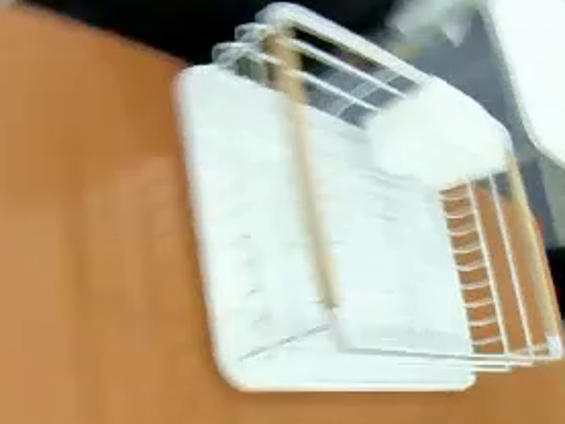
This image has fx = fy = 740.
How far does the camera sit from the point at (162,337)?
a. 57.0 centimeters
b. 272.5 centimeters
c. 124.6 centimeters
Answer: a. 57.0 centimeters
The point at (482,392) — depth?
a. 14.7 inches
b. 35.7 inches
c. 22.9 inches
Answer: b. 35.7 inches
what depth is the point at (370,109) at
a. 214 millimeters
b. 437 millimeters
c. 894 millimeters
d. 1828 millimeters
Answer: c. 894 millimeters
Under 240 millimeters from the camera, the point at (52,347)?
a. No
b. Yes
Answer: a. No
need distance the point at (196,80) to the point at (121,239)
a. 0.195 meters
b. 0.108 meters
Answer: a. 0.195 meters
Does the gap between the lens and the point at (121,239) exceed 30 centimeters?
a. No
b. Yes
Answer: b. Yes
